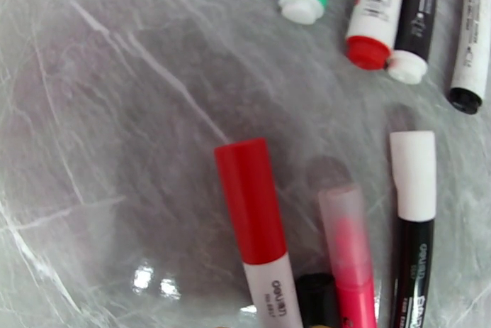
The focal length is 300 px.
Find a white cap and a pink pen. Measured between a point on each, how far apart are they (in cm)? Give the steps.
White cap: at (413, 181), depth ≈ 9.5 cm
Pink pen: at (348, 252), depth ≈ 9.9 cm
Difference across the image ≈ 3.3 cm
Depth difference = 9.9 − 9.5 = 0.4 cm
Total distance = √(difference across the image² + depth difference²) = √(3.3² + 0.4²) = 3.3 cm
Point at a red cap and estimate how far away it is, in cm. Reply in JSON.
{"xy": [251, 202], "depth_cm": 8.9}
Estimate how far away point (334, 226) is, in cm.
10.0
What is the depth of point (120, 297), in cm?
10.6
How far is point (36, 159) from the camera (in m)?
0.092
